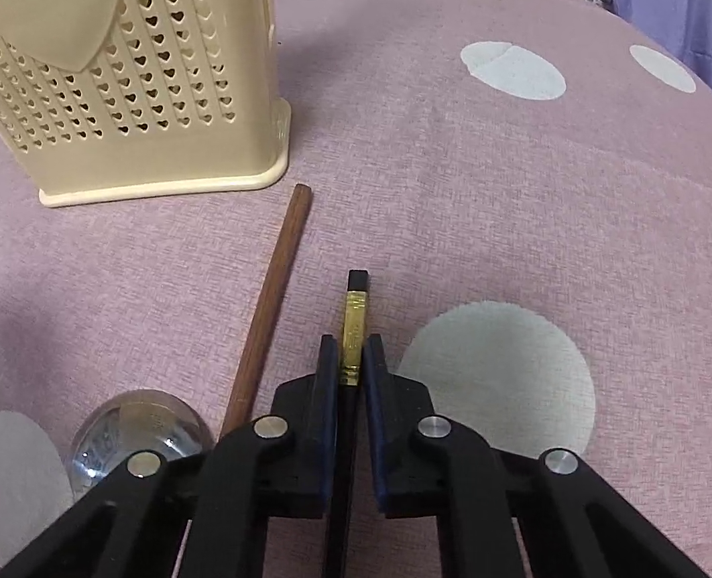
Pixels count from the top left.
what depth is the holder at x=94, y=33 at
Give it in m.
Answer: It's roughly 0.090 meters from the lens.
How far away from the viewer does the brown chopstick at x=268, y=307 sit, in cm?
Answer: Approximately 13.6 centimeters.
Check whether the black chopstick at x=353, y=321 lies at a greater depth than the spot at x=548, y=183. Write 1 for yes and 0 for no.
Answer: 0
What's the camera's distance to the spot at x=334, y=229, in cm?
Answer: I'd say 15.5 centimeters.
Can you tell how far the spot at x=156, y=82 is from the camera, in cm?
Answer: Depth: 11.4 centimeters.
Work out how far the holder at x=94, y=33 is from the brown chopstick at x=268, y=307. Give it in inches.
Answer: I'd say 4.3 inches.
